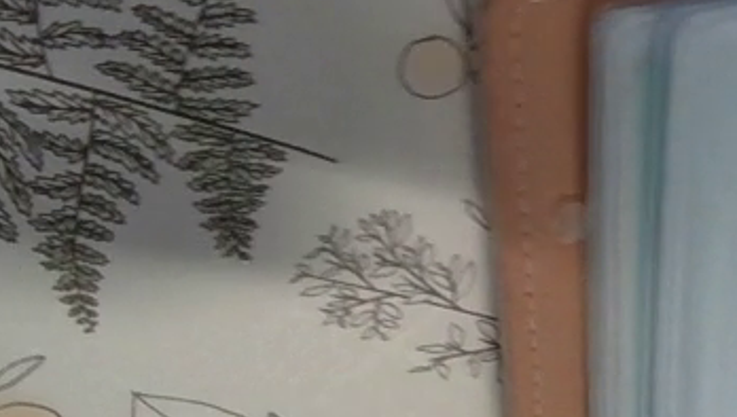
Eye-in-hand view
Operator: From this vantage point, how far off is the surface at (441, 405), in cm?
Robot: ~13.2 cm
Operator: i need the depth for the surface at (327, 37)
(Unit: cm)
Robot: ~10.5 cm
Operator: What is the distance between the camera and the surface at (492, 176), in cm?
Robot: ~11.7 cm
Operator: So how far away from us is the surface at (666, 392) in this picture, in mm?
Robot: ~131 mm
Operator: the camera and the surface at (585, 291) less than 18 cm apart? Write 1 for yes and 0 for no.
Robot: 1
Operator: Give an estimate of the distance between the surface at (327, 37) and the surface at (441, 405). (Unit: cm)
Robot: ~5.7 cm
